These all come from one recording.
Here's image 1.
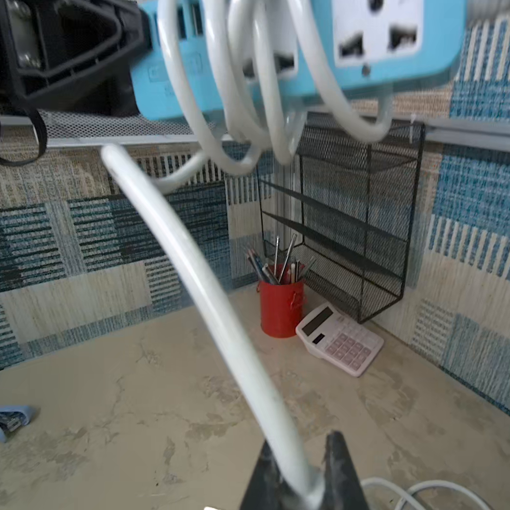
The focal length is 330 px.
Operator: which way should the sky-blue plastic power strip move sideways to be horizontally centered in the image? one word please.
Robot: left
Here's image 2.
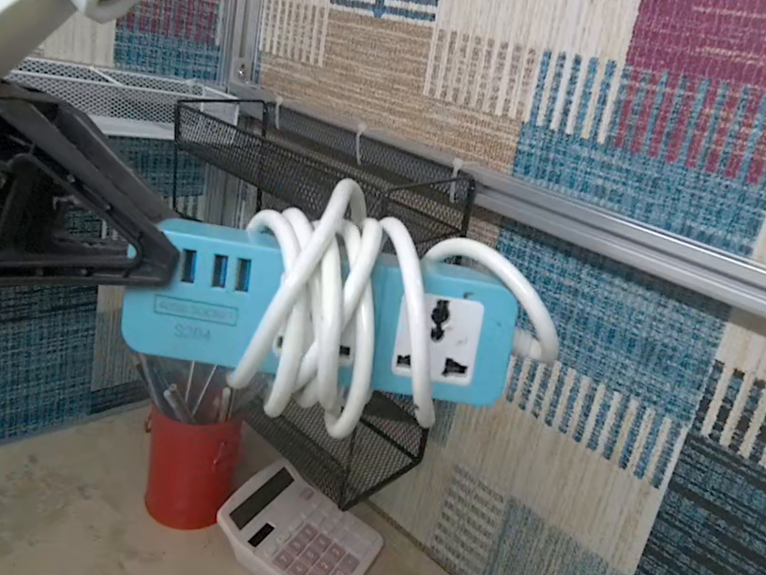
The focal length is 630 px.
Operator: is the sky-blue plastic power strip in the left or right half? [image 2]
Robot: left
